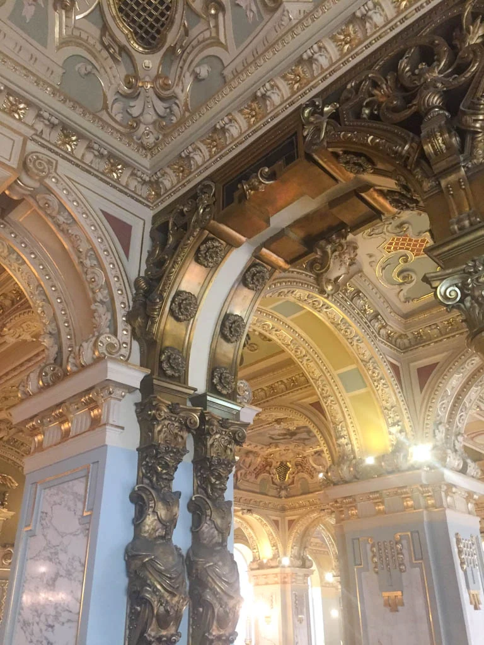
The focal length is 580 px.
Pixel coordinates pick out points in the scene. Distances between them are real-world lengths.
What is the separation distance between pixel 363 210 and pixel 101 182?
1.98 m

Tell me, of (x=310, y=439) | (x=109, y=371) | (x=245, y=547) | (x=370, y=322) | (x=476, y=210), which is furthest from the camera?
(x=245, y=547)

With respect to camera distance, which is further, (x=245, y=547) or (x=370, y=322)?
(x=245, y=547)

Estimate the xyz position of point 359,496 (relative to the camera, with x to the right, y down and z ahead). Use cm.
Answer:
(133, 197, 655)

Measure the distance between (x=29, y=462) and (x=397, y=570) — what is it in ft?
13.0

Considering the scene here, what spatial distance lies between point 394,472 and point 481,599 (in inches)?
58.7

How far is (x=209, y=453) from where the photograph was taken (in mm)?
3848

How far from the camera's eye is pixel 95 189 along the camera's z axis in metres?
4.35

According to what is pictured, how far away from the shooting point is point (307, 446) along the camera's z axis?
41.7 feet

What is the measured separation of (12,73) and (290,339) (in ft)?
13.0

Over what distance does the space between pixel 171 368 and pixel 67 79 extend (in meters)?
2.27

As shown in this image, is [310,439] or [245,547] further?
[245,547]

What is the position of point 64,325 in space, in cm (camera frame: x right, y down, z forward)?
(-128, 2, 418)

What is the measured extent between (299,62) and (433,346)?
4376 mm

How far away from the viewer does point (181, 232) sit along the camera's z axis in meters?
4.32

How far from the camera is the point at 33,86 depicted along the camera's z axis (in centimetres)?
396

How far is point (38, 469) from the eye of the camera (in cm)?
404

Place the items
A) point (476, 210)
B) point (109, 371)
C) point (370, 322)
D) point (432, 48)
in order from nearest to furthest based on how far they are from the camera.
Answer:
point (476, 210) < point (432, 48) < point (109, 371) < point (370, 322)

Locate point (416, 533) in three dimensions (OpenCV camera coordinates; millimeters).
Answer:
(1807, 2192, 6020)

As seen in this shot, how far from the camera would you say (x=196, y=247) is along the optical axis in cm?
416

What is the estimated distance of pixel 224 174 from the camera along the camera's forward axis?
4.16 m

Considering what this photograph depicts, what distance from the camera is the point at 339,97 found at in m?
3.48
